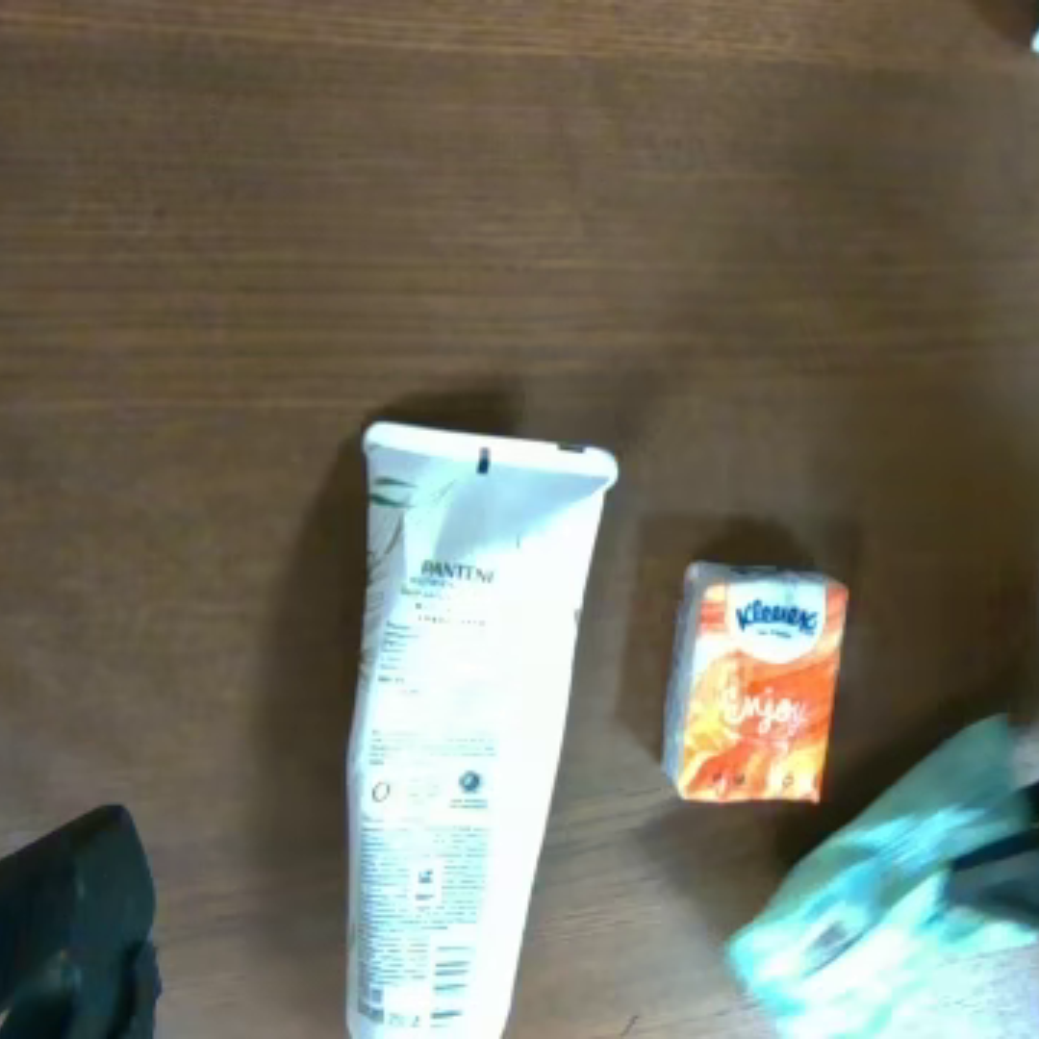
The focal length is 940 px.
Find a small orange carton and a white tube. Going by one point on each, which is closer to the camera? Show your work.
Small orange carton: pixel (760, 616), depth ~ 29.9 cm
White tube: pixel (483, 500), depth ~ 26.8 cm
Compare the depths: 26.8 < 29.9
Closer to the camera: white tube
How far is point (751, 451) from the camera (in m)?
0.32
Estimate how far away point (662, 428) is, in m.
0.31
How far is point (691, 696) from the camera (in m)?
0.30
